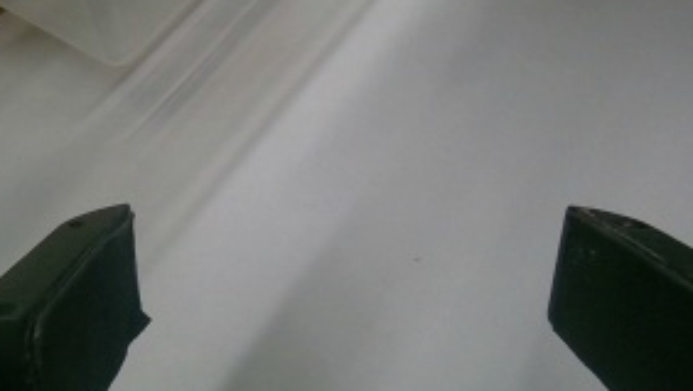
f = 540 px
What distance is the point at (632, 325) from the camera at (centimeters)?
8.0 centimeters
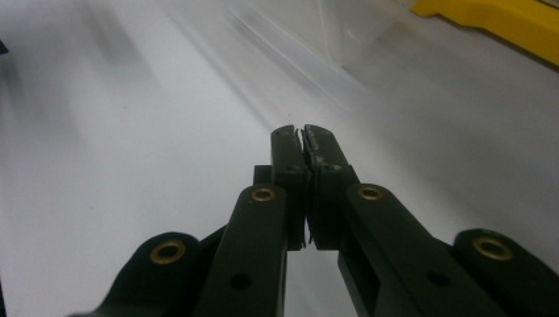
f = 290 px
What distance is the point at (52, 94) from the camera at (centimeters)?
23.2 centimeters
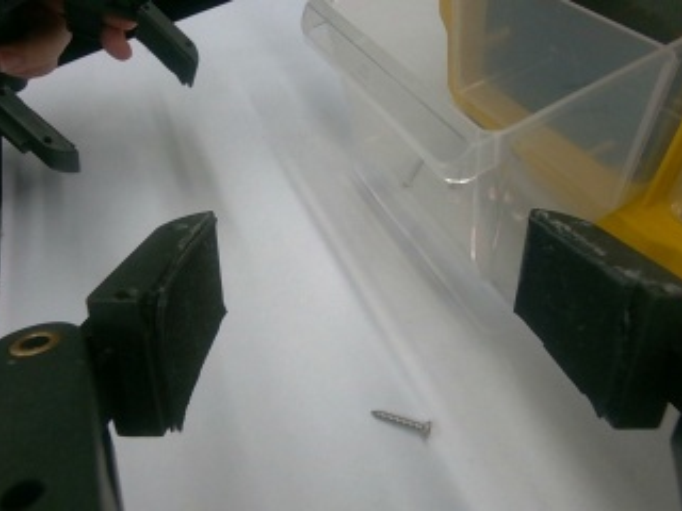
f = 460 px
What distance is the screw @ (401, 422) from the camera at (centimeters)?
18.4 centimeters
